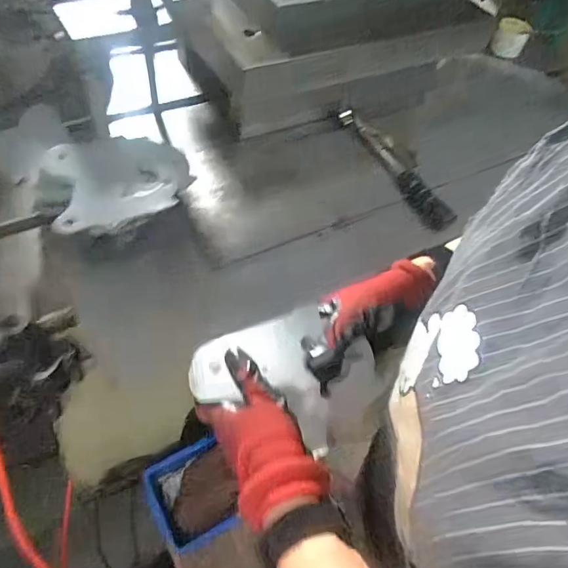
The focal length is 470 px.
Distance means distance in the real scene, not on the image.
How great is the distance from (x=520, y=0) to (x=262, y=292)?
827 mm

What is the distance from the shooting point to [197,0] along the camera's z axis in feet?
1.966

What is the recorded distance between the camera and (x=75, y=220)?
48.0 cm

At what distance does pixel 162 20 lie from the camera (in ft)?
2.018

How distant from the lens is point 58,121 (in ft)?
2.317

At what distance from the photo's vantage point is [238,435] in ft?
1.224

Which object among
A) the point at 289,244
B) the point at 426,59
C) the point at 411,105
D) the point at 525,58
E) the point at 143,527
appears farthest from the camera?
the point at 143,527

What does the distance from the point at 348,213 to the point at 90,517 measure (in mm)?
1010

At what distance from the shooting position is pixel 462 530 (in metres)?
0.202

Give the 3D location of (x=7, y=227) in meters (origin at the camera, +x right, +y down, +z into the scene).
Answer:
(-0.327, -0.066, 0.551)

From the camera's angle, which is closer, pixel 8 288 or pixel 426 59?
pixel 8 288

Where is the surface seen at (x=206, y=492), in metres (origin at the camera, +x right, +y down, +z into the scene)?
(-0.178, 0.478, 1.069)

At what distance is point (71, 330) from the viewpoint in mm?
544

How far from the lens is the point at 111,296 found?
550 millimetres

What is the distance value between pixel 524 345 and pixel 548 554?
0.088 m

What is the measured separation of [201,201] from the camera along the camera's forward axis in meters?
0.629

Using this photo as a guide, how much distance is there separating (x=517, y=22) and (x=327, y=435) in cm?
95.3

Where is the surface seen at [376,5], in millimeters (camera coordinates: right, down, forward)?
(121, -365, 621)

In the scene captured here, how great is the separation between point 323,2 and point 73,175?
1.212ft

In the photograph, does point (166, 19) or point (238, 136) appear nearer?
point (166, 19)

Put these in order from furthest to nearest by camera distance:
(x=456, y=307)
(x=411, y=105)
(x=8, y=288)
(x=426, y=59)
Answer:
(x=411, y=105), (x=426, y=59), (x=8, y=288), (x=456, y=307)

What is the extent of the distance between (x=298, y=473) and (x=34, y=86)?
2.268ft

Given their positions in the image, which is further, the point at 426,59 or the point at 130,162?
the point at 426,59
